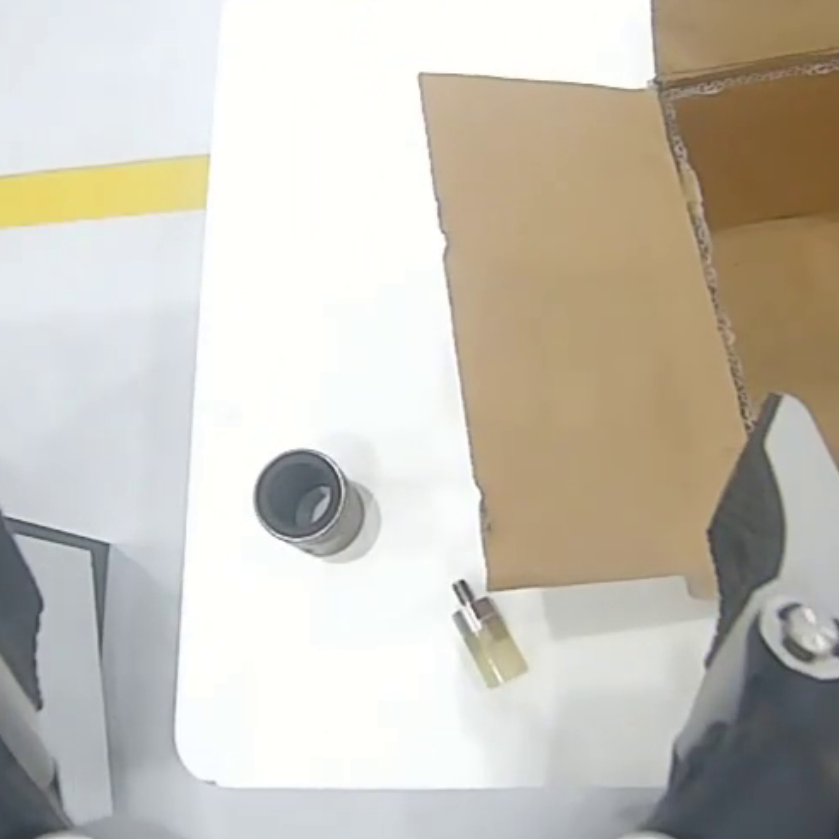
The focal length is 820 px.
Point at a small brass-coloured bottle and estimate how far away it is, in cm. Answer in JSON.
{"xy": [481, 626], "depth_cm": 46.7}
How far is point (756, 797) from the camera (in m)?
0.07
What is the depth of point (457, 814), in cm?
98.9
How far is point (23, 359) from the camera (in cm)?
125.1
